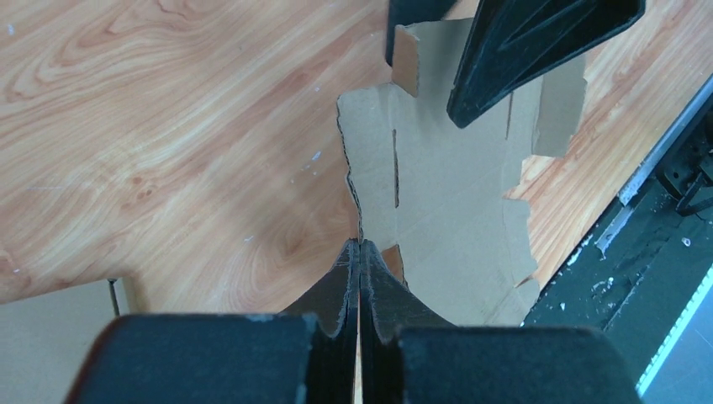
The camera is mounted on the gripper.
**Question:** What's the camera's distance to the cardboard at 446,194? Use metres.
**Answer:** Approximately 0.229 metres.

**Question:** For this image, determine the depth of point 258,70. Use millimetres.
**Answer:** Approximately 277 millimetres.

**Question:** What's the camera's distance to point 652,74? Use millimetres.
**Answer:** Approximately 371 millimetres.

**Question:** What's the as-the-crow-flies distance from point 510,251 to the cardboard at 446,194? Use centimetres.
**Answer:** Approximately 10.4 centimetres.

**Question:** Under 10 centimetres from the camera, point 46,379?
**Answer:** Nope.

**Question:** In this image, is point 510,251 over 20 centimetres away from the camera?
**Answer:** Yep.

